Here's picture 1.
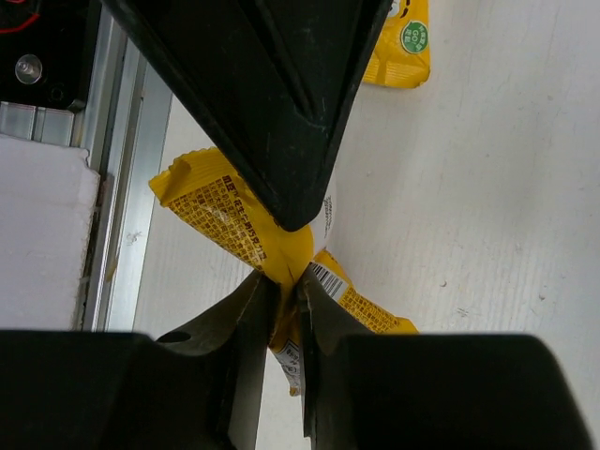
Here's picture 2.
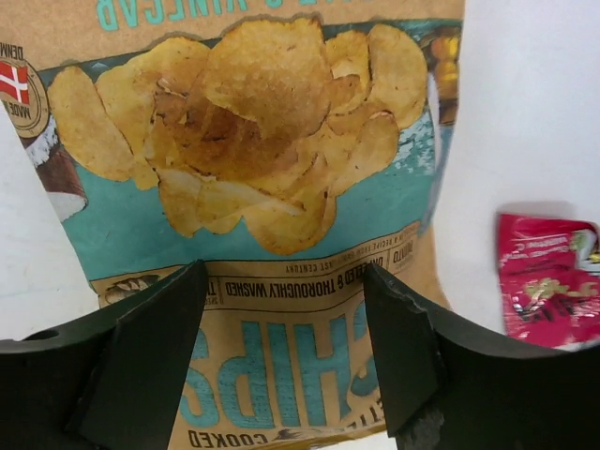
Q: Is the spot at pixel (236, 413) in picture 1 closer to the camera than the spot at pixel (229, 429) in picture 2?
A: yes
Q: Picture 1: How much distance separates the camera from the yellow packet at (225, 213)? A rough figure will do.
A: 12 cm
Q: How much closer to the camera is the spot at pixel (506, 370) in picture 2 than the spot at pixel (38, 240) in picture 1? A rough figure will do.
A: 20 cm
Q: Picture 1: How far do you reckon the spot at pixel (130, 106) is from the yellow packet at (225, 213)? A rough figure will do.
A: 18 cm
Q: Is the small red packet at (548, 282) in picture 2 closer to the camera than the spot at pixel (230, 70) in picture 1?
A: no
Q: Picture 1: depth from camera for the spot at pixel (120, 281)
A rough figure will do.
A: 25 cm
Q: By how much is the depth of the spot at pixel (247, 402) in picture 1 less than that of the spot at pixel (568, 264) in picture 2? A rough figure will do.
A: 15 cm
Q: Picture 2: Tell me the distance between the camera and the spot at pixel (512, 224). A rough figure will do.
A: 23 cm
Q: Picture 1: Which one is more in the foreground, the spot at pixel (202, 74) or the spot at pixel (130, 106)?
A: the spot at pixel (202, 74)
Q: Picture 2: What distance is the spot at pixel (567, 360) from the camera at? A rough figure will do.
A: 4 cm
